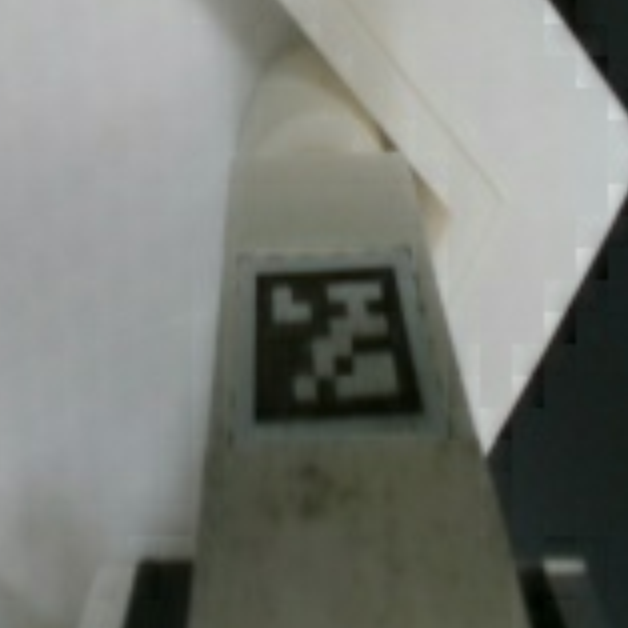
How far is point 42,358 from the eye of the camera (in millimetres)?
157

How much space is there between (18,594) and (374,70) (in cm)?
13.1

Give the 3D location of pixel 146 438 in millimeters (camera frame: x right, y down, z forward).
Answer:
(-44, 18, 164)

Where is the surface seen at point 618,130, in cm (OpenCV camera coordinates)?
(5.7, -2.0, 12.1)

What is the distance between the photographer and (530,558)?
18.3cm

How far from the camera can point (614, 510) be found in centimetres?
17.9

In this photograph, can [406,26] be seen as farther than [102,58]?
No

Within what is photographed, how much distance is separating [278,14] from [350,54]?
29 mm

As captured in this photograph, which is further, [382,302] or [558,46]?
[558,46]

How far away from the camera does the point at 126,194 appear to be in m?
0.146

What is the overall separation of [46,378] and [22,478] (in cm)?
1.9

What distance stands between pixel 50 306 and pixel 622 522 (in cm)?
15.6

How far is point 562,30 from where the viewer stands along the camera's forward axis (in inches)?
4.52

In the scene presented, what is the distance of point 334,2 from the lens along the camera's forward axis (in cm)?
11.1

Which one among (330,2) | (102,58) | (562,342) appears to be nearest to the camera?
(330,2)

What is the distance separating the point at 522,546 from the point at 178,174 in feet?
0.365

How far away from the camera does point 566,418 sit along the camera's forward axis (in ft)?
0.557

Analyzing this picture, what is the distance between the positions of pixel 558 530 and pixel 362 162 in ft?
0.329

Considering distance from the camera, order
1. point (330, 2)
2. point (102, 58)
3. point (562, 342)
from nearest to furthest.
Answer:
1. point (330, 2)
2. point (102, 58)
3. point (562, 342)

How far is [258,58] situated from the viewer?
0.139 m

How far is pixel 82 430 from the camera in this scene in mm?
163

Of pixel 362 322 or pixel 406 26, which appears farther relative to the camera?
pixel 406 26

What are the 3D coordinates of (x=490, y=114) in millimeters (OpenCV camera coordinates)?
(33, -21, 118)
